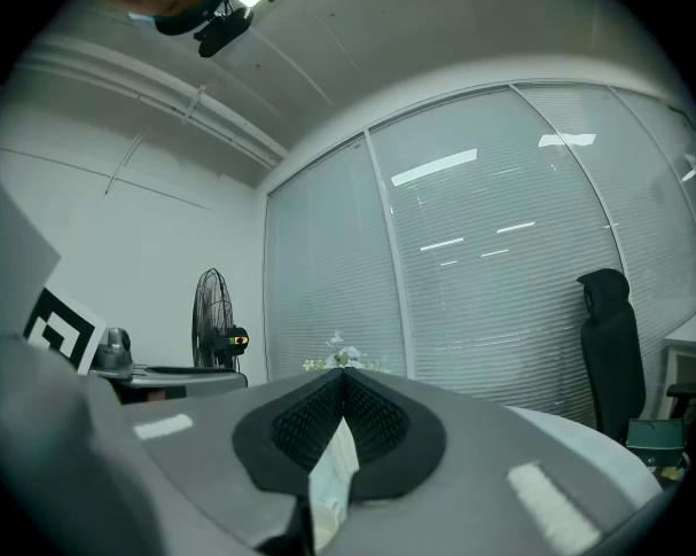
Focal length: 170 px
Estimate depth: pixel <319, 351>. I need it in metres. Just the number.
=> 0.974
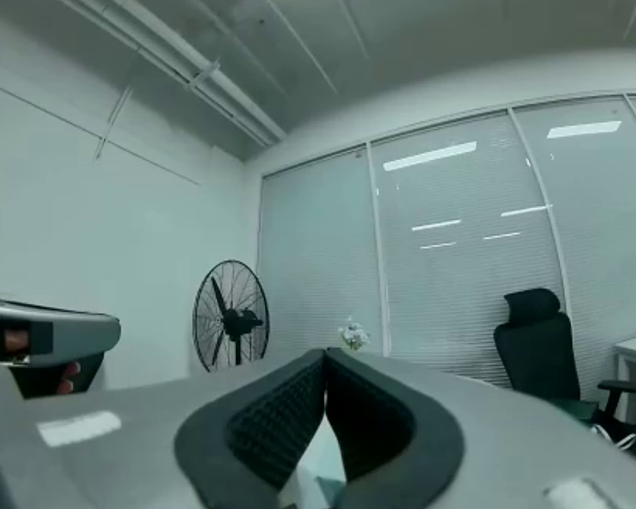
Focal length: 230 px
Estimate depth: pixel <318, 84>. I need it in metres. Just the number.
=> 2.116
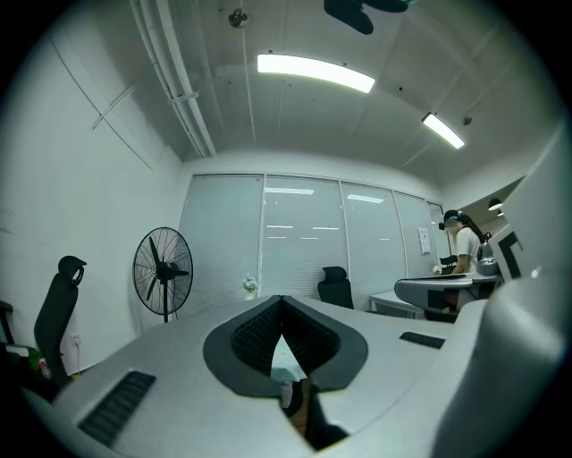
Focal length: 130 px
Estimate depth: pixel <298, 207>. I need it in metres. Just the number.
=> 1.741
